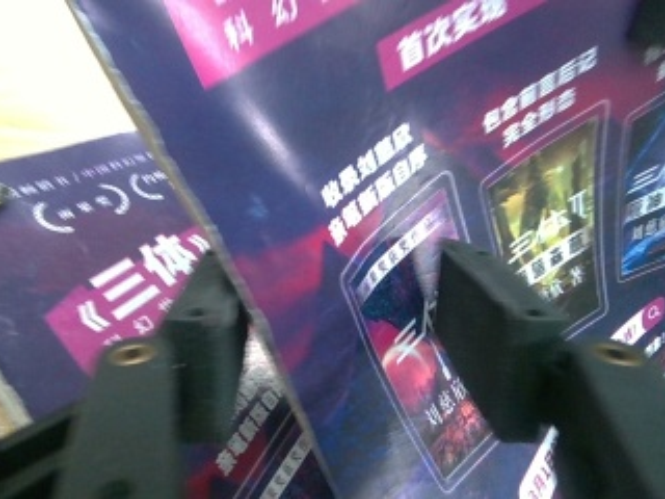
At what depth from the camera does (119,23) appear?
7.1 cm

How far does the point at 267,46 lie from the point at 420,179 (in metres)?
0.042

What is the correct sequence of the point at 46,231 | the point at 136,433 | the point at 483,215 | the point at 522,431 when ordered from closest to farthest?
the point at 136,433 → the point at 522,431 → the point at 483,215 → the point at 46,231

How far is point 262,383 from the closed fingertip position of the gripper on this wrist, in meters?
0.040

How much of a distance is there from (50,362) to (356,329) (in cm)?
7.7

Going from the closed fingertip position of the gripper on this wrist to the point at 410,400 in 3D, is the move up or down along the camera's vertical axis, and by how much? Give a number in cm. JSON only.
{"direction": "down", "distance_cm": 2.6}

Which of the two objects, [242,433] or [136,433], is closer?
[136,433]

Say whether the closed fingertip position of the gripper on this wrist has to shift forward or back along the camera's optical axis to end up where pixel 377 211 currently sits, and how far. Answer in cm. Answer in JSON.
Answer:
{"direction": "back", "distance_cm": 1.8}

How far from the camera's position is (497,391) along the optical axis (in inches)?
3.09

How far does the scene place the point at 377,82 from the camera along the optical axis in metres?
0.092

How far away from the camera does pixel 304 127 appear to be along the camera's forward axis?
3.06 inches

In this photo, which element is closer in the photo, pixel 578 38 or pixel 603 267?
pixel 578 38

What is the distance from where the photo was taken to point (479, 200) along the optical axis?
102 mm

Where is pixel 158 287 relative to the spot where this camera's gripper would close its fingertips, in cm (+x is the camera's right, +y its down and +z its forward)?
(-5.3, 0.4, 2.0)

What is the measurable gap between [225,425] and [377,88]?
0.070 metres

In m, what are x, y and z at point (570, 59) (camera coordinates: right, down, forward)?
(0.061, -0.049, 0.120)

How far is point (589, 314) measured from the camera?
5.76 inches

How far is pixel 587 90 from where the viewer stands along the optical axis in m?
0.127

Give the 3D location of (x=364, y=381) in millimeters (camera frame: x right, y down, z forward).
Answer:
(6, 27, 94)

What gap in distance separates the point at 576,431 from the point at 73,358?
0.109 m

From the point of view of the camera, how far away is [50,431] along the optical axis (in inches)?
2.32

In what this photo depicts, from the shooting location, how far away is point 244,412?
12.1cm

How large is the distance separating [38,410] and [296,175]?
0.081 metres

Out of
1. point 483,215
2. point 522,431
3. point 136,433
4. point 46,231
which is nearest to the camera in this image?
point 136,433

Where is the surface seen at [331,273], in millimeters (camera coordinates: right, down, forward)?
(0, 5, 86)

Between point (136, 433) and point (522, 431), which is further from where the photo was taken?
point (522, 431)

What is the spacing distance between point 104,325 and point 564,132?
137 millimetres
